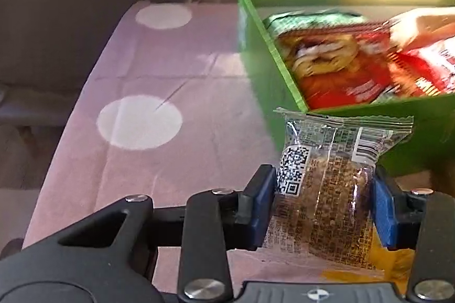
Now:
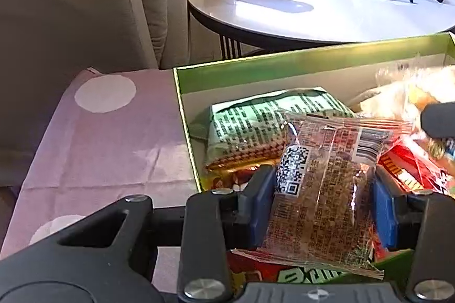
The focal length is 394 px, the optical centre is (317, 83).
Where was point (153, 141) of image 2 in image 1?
[211, 50]
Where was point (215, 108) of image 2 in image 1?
[272, 18]
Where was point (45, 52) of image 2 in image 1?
out of view
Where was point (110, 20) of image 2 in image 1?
out of view
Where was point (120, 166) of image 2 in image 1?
[183, 65]
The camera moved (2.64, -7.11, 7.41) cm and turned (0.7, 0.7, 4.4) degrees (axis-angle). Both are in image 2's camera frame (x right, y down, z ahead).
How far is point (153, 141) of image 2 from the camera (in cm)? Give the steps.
In image 1: (211, 50)
Lens distortion: too large to triangulate
Estimated depth ≈ 32.0 cm
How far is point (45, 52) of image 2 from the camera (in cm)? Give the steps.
In image 1: out of view, so can't triangulate
Estimated depth ≈ 46.5 cm
